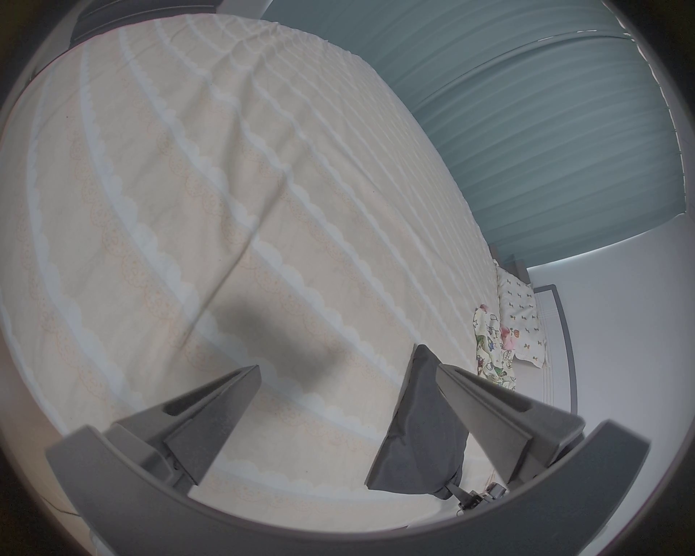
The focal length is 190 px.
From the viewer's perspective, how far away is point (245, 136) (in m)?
0.16

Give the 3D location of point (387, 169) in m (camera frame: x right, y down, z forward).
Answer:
(0.083, -0.223, 0.348)

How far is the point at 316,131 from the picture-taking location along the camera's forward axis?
9.25 inches

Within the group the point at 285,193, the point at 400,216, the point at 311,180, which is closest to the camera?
the point at 285,193

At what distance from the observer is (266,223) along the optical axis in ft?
0.52

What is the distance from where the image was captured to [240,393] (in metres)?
0.07

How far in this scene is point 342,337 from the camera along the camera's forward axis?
18.6 centimetres

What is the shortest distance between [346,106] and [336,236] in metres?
0.35

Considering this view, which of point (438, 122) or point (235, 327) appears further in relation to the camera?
point (438, 122)

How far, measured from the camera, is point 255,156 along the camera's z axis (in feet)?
0.53

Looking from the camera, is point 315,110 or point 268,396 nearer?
point 268,396

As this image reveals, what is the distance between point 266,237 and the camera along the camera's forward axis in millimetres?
156

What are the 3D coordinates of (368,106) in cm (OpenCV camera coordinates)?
(6.0, -47.2, 40.6)

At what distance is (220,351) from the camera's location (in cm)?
11.2

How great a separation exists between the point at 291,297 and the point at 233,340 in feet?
0.19

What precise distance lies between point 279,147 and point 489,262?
1.31m

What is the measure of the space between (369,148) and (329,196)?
19.9 cm

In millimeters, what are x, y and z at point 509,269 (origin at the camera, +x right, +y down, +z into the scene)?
(1467, -81, 1366)

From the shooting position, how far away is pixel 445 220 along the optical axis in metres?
0.53

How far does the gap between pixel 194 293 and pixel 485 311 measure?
28.41 inches

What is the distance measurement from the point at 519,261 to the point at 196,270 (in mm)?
2121

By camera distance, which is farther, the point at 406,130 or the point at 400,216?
the point at 406,130

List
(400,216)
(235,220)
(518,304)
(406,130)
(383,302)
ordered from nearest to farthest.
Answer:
(235,220), (383,302), (400,216), (406,130), (518,304)
